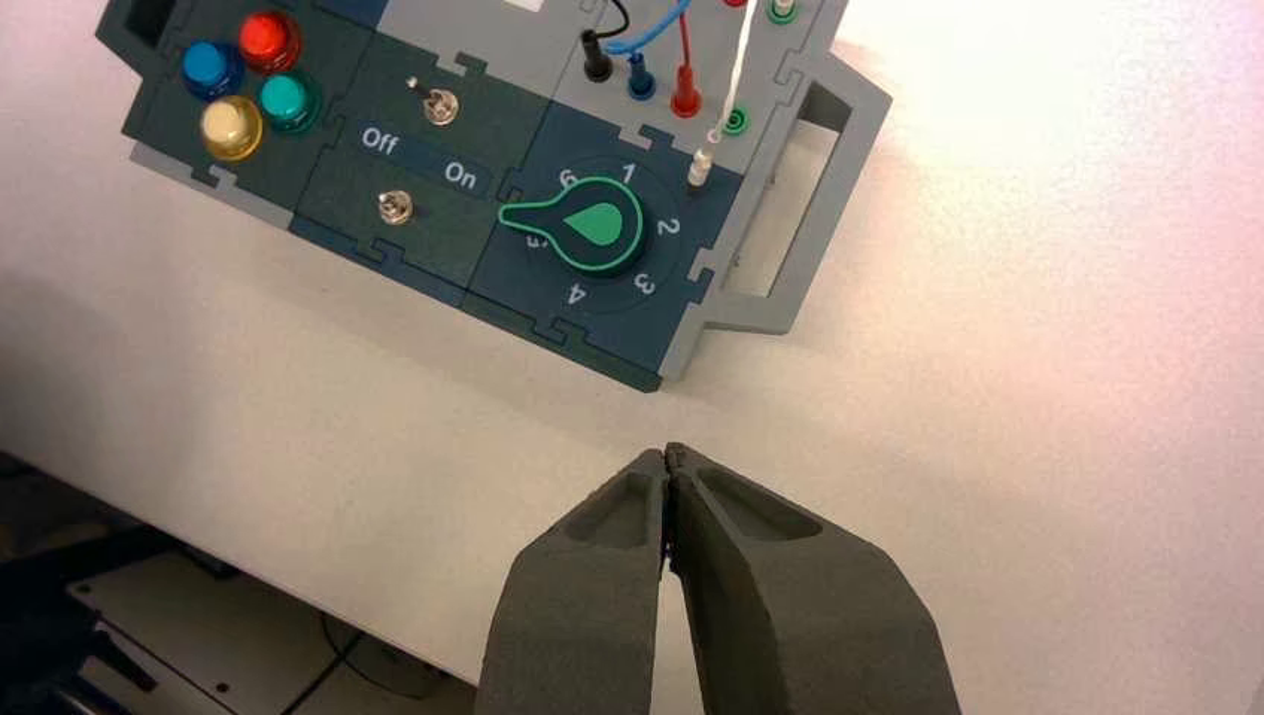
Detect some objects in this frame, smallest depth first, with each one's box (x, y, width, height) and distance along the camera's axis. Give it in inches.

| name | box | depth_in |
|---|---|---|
| white plug cable | [687, 0, 72, 189] | 10.7 |
| green button | [565, 203, 58, 44] | 11.0 |
| red plug cable | [671, 13, 31, 105] | 11.5 |
| black plug cable | [580, 0, 51, 83] | 11.6 |
| gray toy control panel | [98, 0, 792, 392] | 12.2 |
| green button | [259, 74, 57, 59] | 12.3 |
| red button | [240, 12, 61, 62] | 12.3 |
| yellow button | [201, 95, 63, 67] | 12.4 |
| blue button | [182, 42, 61, 59] | 12.5 |

